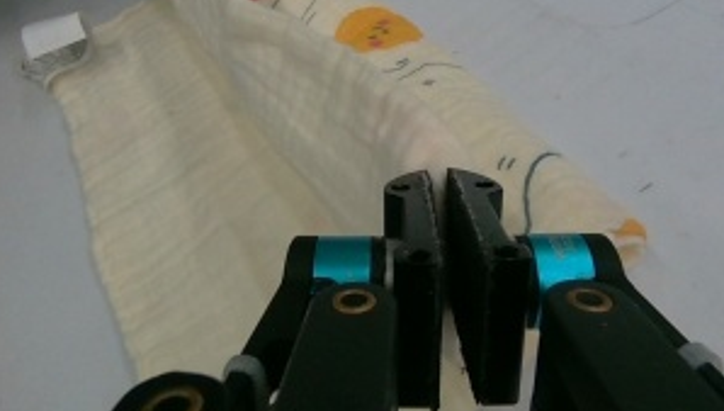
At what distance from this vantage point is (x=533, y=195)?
0.164 metres

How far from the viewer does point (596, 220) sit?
0.507 feet

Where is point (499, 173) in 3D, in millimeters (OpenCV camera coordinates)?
(45, -10, 171)

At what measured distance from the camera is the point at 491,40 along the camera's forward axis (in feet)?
0.724

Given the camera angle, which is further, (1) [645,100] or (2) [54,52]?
(2) [54,52]

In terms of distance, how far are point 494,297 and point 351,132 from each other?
0.352ft

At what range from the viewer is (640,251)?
153 mm

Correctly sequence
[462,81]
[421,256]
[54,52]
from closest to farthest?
[421,256] < [462,81] < [54,52]

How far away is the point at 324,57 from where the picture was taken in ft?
0.606

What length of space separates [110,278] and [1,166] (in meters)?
0.112

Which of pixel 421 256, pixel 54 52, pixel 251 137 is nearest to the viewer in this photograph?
pixel 421 256

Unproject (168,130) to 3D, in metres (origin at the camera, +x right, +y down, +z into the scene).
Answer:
(-0.088, -0.035, 0.244)

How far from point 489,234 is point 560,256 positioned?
11mm

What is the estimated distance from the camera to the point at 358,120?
0.172m

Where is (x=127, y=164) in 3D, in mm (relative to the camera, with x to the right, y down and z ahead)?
(-104, -19, 239)

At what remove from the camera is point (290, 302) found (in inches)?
3.11

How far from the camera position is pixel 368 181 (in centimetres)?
17.1

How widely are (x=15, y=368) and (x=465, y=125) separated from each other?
0.599 ft

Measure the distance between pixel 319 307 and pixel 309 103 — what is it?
0.133 metres

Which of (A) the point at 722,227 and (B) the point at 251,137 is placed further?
(B) the point at 251,137

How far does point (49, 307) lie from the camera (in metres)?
0.205

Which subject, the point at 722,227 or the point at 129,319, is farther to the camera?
the point at 129,319

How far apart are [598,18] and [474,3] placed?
0.055 m
